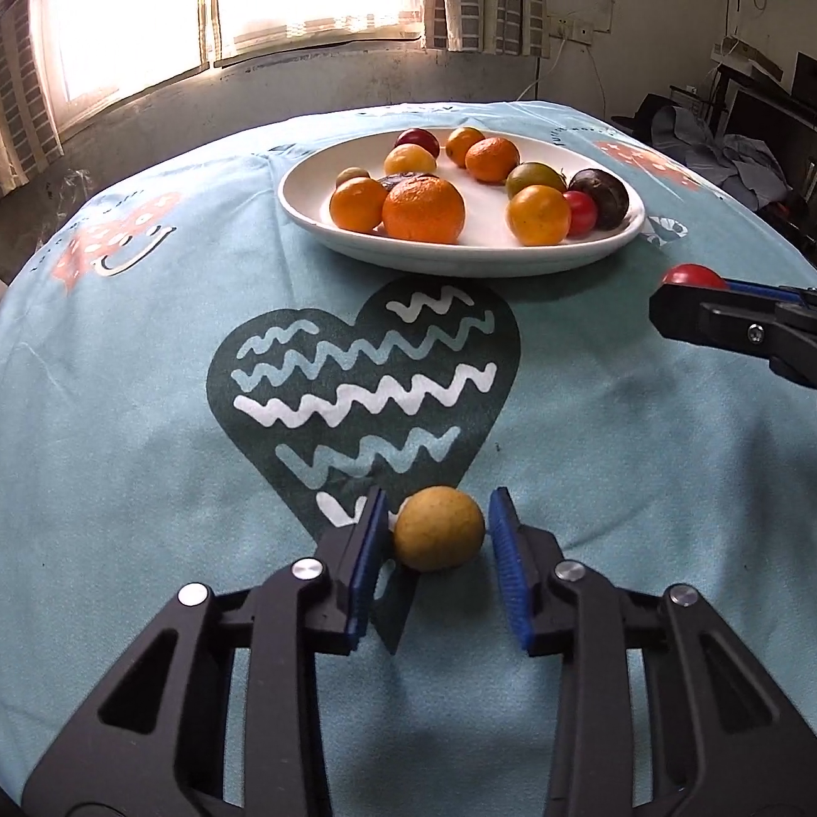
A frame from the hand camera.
What's the minimum gripper opening that fits around the small yellow-brown fruit located at (x=439, y=530)? 2.7 cm.
How far away from the viewer does the teal cloth located at (x=123, y=389) sit? 14.6 cm.
